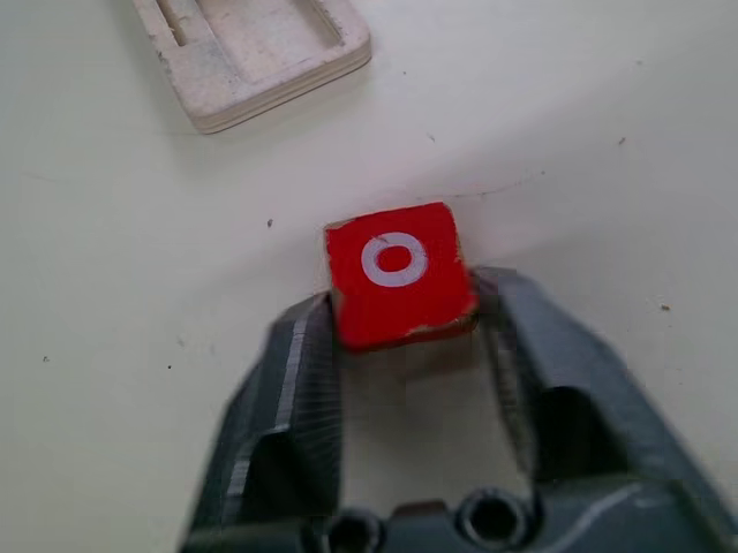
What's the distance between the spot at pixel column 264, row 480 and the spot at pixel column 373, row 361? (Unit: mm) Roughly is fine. 50mm
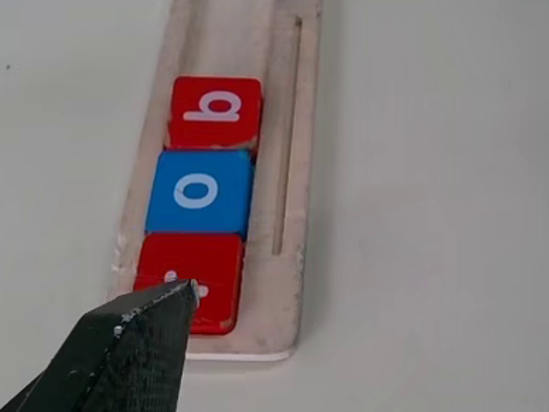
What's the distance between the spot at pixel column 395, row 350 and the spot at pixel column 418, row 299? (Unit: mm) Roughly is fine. 18mm
